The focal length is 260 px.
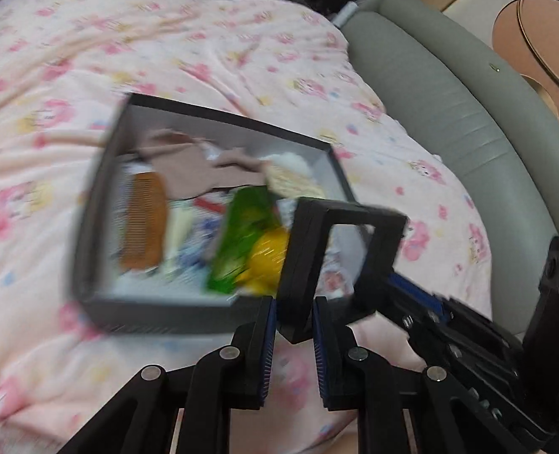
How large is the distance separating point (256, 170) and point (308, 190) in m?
0.08

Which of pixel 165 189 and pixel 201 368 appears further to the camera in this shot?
pixel 165 189

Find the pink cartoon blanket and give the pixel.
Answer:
[41, 91]

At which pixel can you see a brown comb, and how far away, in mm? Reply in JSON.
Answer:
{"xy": [141, 224], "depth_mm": 231}

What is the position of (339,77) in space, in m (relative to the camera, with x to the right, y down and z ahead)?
(0.165, -0.429, 0.640)

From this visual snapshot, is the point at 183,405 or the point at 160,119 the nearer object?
the point at 183,405

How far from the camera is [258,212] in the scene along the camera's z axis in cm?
23.4

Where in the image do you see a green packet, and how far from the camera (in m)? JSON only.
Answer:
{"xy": [242, 237], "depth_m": 0.243}

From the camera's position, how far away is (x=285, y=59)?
1.965ft

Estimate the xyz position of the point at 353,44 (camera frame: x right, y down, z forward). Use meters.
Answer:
(0.307, -0.793, 0.882)

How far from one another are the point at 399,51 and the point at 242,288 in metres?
1.01

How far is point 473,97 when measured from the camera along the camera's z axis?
1.922 ft

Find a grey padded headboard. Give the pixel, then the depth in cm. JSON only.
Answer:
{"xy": [440, 91], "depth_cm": 63.6}

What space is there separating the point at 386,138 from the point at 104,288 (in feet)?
1.96

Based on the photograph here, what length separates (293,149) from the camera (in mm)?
360

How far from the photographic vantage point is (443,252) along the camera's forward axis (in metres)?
0.38

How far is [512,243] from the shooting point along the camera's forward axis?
474 millimetres

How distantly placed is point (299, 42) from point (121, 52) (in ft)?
1.91

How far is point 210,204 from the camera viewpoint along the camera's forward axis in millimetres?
288

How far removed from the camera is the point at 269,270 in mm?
239

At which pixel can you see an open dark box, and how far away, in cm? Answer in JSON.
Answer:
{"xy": [95, 301], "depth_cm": 12.5}
